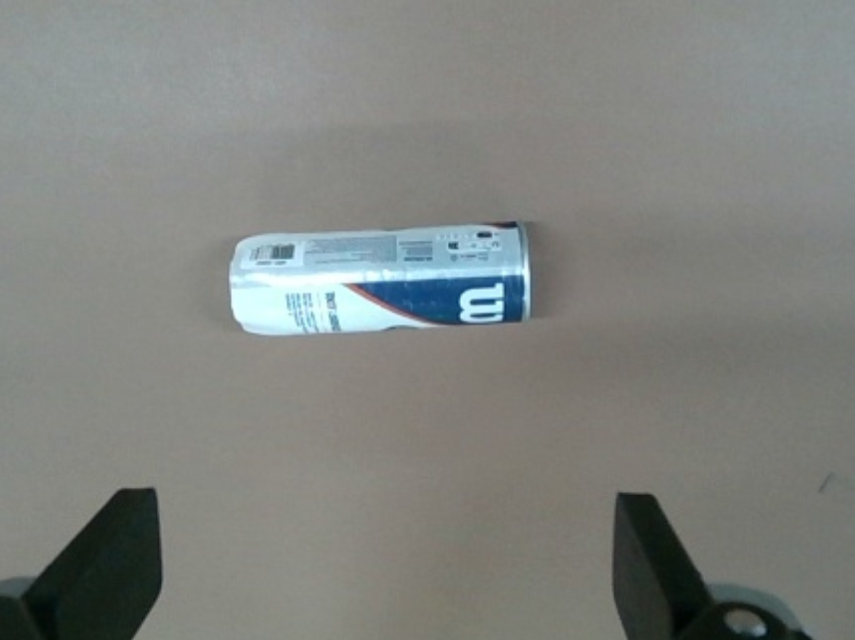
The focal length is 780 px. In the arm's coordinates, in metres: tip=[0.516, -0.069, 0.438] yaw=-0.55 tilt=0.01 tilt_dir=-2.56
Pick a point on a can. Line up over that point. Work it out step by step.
Can: at (457, 276)
Going straight down, the gripper lands at: (423, 283)
Error right in the image ~ 0.023 m
Error up in the image ~ 0.005 m
Image right, in the arm's axes = (cos(yaw), sin(yaw)) = (cos(-0.55), sin(-0.55)) = (0.853, -0.523)
Image up, in the arm's axes = (-sin(yaw), cos(yaw)) = (0.523, 0.853)
Move = error right * image right + error up * image up = 0.023 * (0.853, -0.523) + 0.005 * (0.523, 0.853) = (0.022, -0.008) m
New position = tip + move = (0.516, -0.069) + (0.022, -0.008) = (0.538, -0.077) m
Length of the move = sqrt(0.022**2 + (-0.008)**2) = 0.023 m
Lined up before moving (within 0.02 m)? 0.023 >= 0.02, so no
